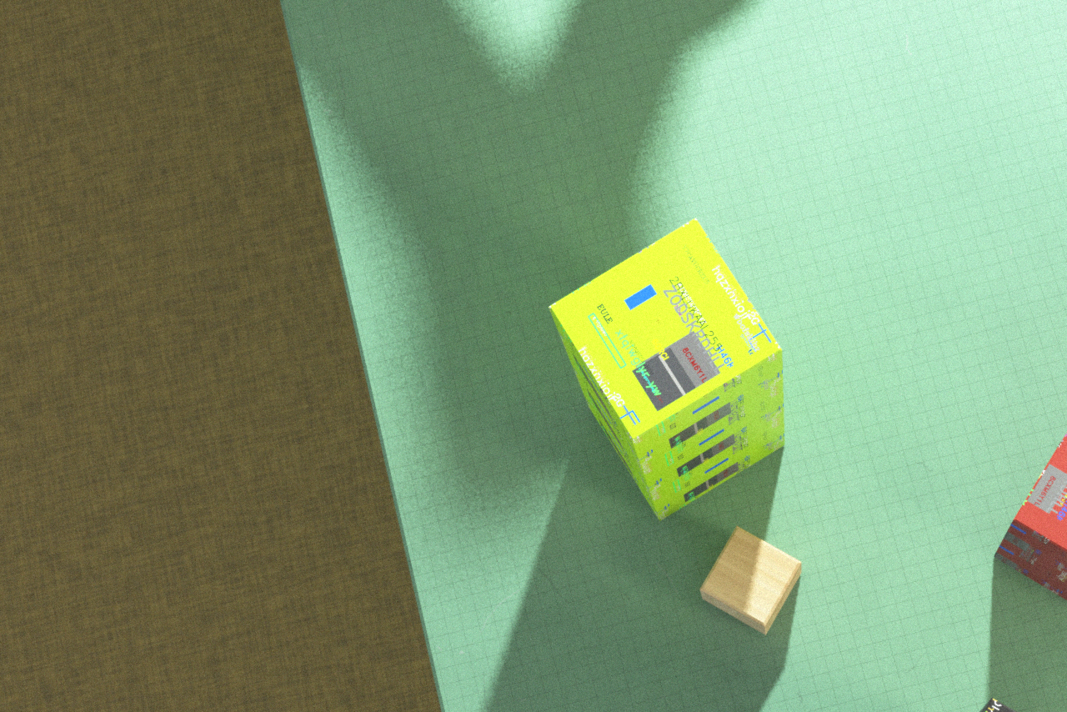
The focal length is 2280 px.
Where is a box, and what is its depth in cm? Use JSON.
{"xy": [676, 368], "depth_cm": 95.1}
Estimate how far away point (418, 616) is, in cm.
178.5
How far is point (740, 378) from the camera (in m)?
0.952
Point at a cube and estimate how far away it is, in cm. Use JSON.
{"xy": [751, 580], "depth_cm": 108.7}
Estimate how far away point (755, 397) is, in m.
1.001
